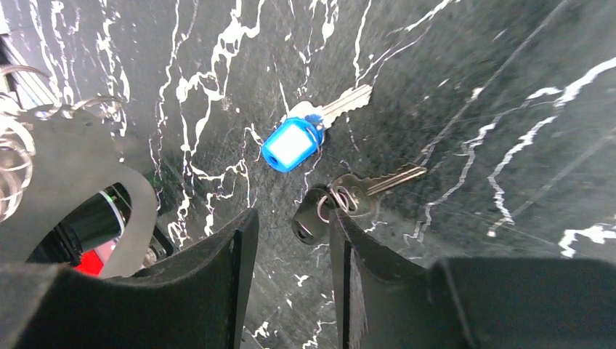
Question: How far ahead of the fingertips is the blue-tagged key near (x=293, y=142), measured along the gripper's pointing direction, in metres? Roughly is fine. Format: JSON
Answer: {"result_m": 0.04}

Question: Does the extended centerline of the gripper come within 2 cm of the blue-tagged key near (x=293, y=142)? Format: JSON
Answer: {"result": true}

